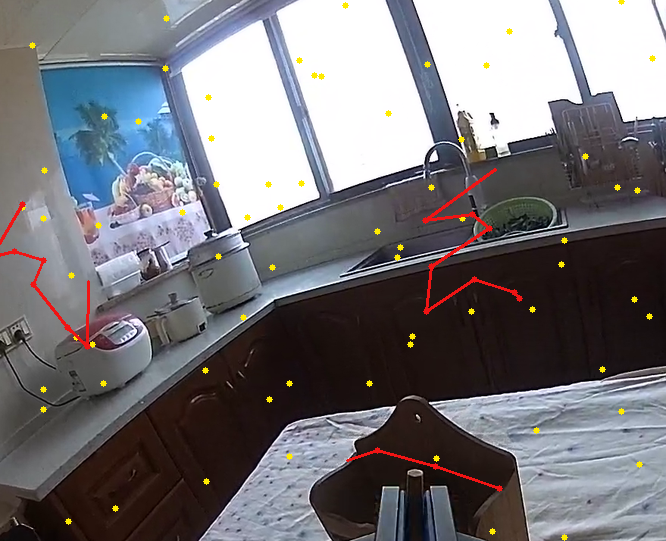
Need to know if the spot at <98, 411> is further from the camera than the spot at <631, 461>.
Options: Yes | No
Yes
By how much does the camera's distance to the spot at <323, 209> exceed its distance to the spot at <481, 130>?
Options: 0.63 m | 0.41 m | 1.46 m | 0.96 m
0.41 m
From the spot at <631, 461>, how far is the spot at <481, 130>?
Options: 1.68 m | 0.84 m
1.68 m
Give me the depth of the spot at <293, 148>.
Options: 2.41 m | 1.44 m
2.41 m
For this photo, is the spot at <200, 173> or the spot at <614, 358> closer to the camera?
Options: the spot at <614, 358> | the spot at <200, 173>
the spot at <614, 358>
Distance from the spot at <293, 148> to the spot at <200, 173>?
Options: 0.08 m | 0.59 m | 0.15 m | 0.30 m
0.59 m
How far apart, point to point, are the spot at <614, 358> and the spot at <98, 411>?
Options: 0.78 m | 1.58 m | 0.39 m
1.58 m
